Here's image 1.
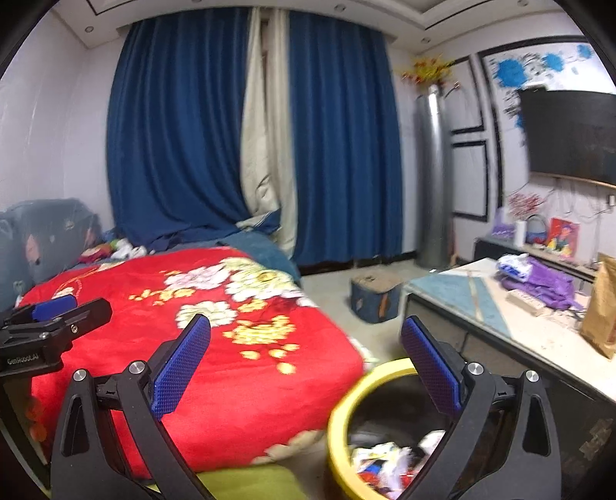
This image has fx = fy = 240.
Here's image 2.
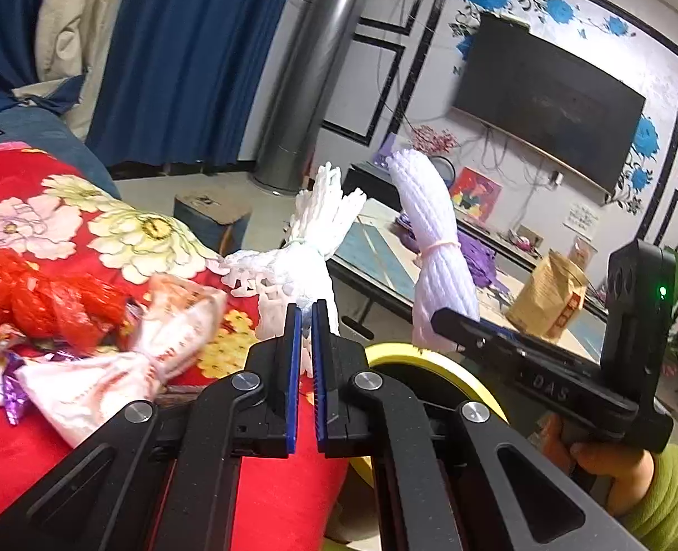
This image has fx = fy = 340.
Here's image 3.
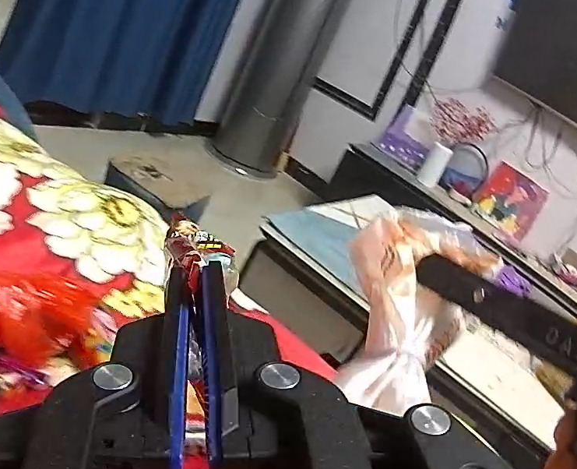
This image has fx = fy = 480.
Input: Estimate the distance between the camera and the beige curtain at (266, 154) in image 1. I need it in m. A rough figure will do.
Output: 1.7 m
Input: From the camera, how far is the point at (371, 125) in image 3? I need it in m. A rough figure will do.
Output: 2.5 m
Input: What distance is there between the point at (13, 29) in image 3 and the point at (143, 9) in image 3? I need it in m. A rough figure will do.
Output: 0.6 m
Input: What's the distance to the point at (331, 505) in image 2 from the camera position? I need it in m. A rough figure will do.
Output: 0.2 m
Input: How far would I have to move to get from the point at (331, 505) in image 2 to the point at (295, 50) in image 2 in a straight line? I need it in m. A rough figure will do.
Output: 2.5 m
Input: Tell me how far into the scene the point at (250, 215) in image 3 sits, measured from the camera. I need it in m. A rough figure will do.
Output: 2.1 m
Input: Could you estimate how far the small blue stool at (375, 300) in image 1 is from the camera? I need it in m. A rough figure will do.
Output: 1.3 m
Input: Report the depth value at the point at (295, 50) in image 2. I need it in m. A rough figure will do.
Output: 2.0 m
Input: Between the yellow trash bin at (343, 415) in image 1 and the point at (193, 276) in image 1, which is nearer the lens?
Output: the yellow trash bin at (343, 415) in image 1
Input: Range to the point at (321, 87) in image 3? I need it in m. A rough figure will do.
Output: 2.6 m
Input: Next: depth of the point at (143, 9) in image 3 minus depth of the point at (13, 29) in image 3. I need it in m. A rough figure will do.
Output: 0.4 m
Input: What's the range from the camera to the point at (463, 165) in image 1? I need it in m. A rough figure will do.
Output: 1.9 m
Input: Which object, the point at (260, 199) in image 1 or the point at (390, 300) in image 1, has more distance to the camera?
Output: the point at (260, 199) in image 1
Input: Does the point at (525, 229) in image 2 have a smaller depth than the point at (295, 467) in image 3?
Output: no
